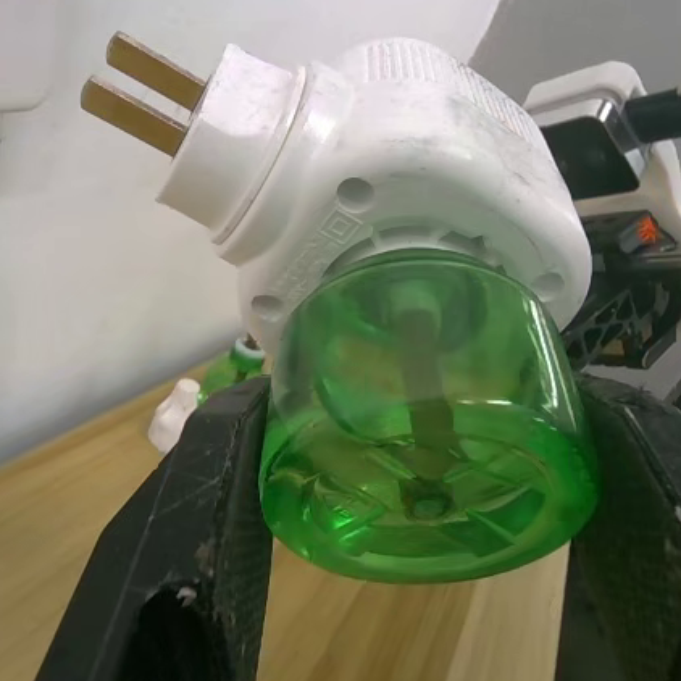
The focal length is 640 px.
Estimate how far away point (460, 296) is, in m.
0.083
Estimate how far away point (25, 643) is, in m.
0.225
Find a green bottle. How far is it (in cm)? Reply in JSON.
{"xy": [426, 457], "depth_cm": 7.6}
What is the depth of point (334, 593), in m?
0.295
